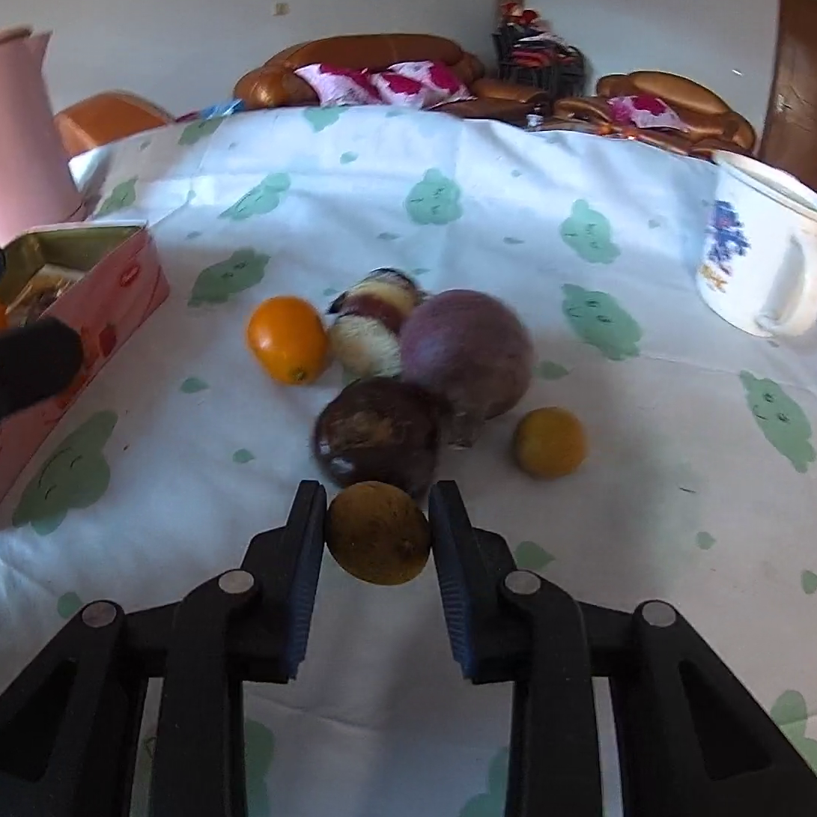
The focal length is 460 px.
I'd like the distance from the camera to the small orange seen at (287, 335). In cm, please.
I'd estimate 18.4 cm.
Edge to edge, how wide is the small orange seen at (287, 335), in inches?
I'd put it at 1.2 in.
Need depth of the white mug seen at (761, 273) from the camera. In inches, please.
Close to 7.7 in.
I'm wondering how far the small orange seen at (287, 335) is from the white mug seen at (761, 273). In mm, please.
It's about 268 mm.
